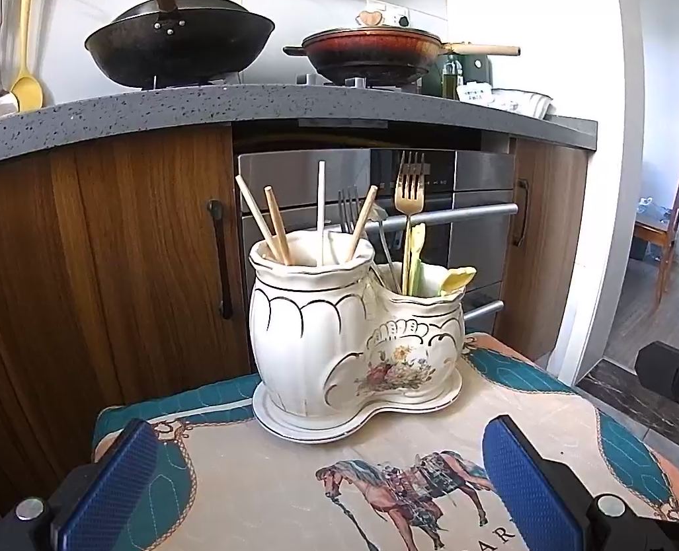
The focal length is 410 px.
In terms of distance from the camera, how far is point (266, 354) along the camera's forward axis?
27.1 cm

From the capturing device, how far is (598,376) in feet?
4.034

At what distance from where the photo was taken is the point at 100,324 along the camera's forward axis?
419 millimetres

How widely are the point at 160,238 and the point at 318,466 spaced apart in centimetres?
31.0

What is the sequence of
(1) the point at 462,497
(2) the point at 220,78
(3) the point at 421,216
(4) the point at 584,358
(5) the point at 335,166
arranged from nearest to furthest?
(1) the point at 462,497, (5) the point at 335,166, (3) the point at 421,216, (2) the point at 220,78, (4) the point at 584,358

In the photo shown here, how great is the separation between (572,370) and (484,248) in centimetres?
70.7

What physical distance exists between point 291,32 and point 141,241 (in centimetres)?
86.2

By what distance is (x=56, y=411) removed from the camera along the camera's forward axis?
40.5 centimetres

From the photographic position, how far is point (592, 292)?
3.553 feet

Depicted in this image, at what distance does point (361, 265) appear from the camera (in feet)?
0.842

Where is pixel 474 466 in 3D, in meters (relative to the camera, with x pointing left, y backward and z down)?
(-0.107, -0.278, 0.145)

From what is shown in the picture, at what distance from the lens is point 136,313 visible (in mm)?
443

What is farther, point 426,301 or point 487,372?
point 487,372

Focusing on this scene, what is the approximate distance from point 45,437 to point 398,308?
18.78 inches

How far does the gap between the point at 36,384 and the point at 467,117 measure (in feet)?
2.451

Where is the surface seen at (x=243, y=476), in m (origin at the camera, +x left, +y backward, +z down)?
(0.069, -0.266, 0.146)

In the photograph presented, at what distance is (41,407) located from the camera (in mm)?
391

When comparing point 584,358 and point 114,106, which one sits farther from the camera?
point 584,358

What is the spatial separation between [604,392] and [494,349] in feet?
3.510

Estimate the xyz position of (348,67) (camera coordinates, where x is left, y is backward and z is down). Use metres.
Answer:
(-0.024, -0.802, -0.454)

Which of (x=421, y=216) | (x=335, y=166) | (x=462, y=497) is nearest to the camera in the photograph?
(x=462, y=497)

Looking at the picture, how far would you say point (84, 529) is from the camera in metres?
0.059

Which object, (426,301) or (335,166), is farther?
(335,166)
